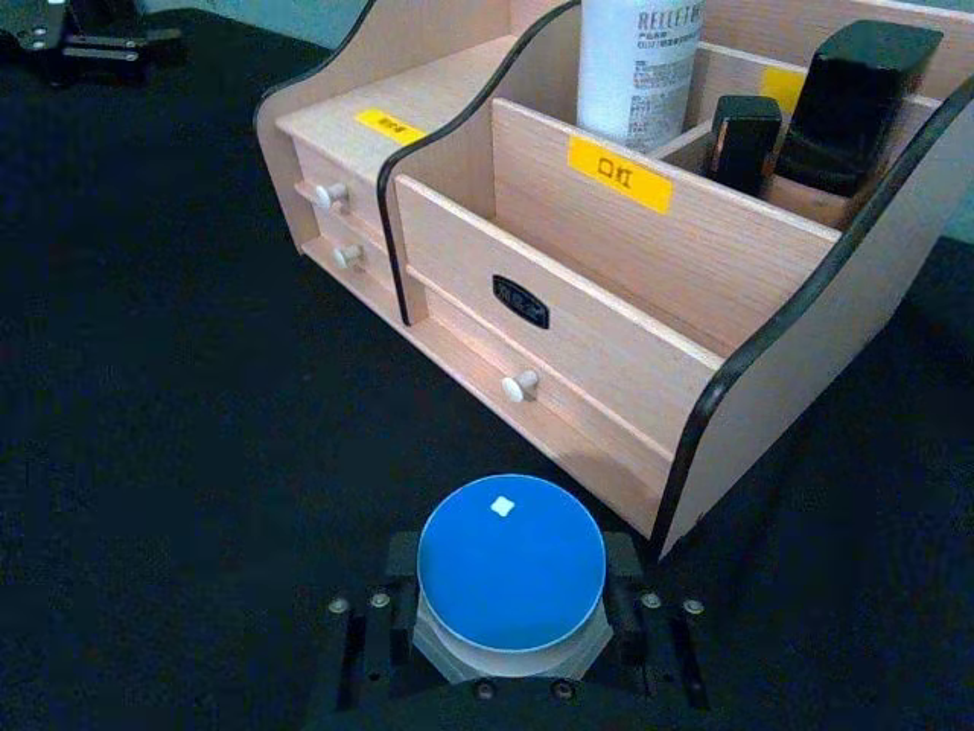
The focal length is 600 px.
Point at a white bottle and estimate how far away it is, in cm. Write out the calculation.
Location: (636, 41)
Endpoints: (581, 71), (690, 77)
Span in pixels = √((690 - 581)² + (77 - 71)²) = 109 px
Actual span ≈ 4.2 cm
Depth = focal length × actual span / span in pixels = 600 × 4.2 / 109 = 23.1 cm
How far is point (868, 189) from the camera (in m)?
0.198
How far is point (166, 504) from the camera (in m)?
0.256
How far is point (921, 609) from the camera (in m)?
0.205
